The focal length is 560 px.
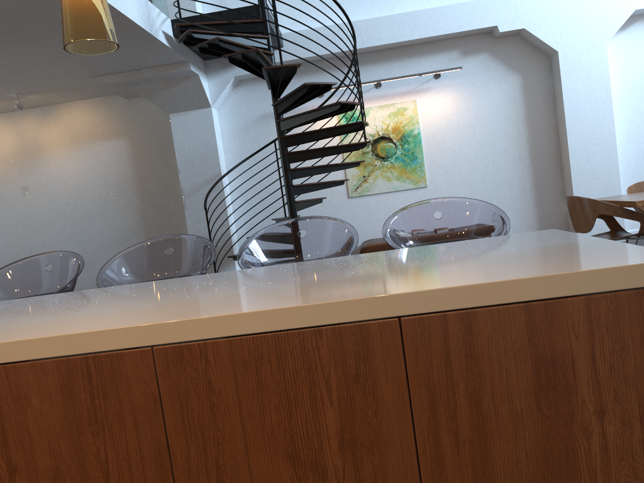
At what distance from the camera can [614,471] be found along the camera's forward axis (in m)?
1.20

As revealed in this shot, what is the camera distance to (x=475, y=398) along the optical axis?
47.6 inches

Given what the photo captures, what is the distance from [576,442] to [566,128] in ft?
22.5

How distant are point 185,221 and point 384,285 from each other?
23.3 ft

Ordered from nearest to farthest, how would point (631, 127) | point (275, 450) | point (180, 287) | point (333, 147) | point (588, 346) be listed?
point (588, 346) < point (275, 450) < point (180, 287) < point (333, 147) < point (631, 127)

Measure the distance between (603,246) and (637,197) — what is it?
3565 mm

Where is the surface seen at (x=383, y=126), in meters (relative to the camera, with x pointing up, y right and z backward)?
(1.59, 0.86, -7.71)

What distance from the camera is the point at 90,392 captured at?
4.22ft

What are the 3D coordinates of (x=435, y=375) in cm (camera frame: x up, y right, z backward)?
(-29, 25, -121)

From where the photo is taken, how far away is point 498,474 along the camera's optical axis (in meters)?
1.22

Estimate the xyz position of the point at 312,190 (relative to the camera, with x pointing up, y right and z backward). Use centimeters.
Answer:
(61, -11, -667)

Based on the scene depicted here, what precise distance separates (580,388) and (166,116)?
25.0ft

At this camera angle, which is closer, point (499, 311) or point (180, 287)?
point (499, 311)

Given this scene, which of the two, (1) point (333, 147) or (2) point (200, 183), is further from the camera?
(2) point (200, 183)

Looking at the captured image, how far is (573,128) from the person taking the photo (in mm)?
7219

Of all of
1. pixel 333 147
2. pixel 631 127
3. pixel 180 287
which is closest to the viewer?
pixel 180 287

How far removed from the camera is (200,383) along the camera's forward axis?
4.14 feet

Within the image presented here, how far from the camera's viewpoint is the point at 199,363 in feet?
4.12

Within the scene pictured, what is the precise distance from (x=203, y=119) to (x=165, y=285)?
237 inches

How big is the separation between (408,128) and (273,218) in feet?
7.44

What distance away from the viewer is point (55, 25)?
16.7ft

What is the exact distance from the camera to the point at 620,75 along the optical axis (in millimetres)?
7395

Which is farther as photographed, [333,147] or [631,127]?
[631,127]
